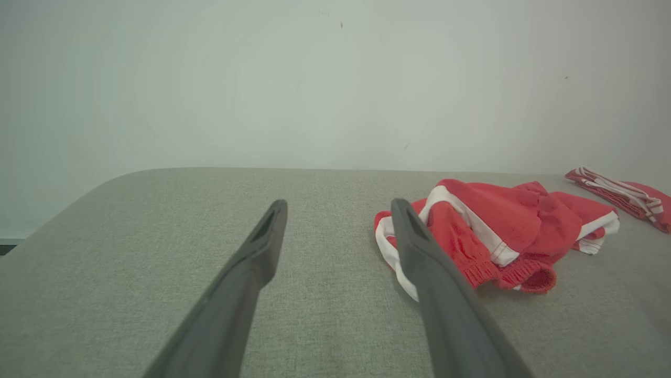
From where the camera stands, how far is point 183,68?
49.3cm

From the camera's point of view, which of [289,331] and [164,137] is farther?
[164,137]

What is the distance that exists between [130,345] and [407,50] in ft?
2.064

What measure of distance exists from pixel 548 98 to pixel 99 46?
1007 mm

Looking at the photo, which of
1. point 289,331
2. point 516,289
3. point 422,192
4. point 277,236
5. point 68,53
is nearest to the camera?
point 277,236

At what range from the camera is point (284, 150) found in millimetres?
595

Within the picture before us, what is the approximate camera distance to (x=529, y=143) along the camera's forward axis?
665 millimetres

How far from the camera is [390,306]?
0.698 feet

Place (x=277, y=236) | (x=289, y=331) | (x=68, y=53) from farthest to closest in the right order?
(x=68, y=53), (x=289, y=331), (x=277, y=236)

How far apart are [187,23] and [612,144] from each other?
44.64 inches

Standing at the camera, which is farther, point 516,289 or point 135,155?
point 135,155

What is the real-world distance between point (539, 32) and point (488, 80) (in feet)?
0.482

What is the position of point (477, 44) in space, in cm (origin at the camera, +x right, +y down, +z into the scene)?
(31.0, -34.2, 54.0)

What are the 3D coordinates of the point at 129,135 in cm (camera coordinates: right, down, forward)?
(-45.5, -14.2, 53.5)

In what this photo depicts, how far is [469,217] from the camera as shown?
24.6 cm

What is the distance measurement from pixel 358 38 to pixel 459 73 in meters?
0.244

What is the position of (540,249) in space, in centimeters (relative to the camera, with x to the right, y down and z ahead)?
(20.2, 4.9, 24.3)

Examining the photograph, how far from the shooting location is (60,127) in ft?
1.670

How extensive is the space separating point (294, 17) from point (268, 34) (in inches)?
2.39

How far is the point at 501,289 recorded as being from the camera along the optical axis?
0.235m

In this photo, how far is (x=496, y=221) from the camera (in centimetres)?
23.7

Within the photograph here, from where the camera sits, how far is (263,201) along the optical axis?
0.335 meters

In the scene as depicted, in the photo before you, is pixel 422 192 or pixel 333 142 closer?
pixel 422 192
